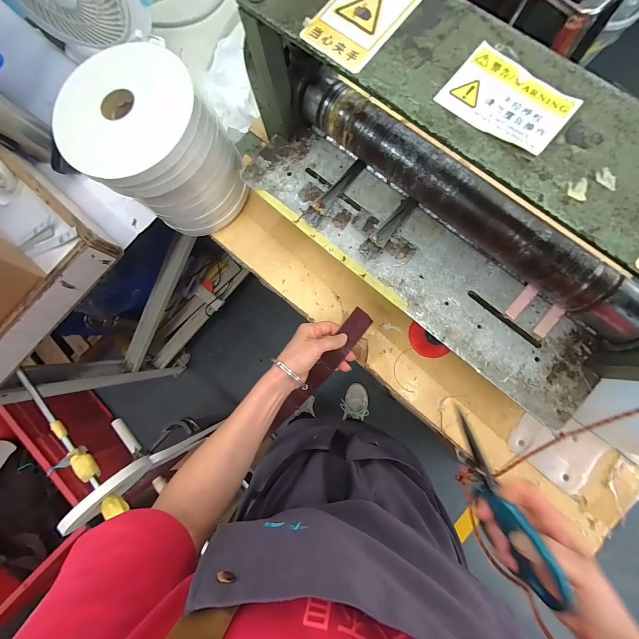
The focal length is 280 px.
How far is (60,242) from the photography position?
0.466m

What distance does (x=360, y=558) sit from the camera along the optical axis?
219 mm

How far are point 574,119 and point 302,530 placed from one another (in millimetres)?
393

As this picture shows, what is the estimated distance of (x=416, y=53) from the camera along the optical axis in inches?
9.14

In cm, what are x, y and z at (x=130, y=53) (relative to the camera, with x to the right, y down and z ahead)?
(-20.3, -28.6, 30.5)

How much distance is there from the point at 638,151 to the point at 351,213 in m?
0.258

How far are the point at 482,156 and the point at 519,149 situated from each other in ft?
0.082

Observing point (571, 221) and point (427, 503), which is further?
point (427, 503)

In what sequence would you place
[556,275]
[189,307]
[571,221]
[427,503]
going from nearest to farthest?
[571,221] < [556,275] < [427,503] < [189,307]

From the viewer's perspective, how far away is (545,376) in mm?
334

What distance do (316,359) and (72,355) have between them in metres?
1.407

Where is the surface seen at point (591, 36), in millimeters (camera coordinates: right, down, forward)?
(991, -1031, 1034)

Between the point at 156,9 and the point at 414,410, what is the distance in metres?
0.991

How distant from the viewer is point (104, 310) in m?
0.819

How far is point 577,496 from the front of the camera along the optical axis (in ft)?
1.288

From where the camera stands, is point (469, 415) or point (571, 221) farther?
point (469, 415)

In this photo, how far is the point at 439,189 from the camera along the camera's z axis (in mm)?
322

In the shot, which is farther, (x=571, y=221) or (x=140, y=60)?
(x=140, y=60)

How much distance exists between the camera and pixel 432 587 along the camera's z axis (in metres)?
0.207

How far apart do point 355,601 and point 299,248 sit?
421mm

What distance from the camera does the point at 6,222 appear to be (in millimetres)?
513

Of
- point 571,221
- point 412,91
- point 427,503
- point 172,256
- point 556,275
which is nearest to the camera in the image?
point 571,221

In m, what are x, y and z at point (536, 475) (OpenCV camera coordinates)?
(0.309, 0.222, 0.404)
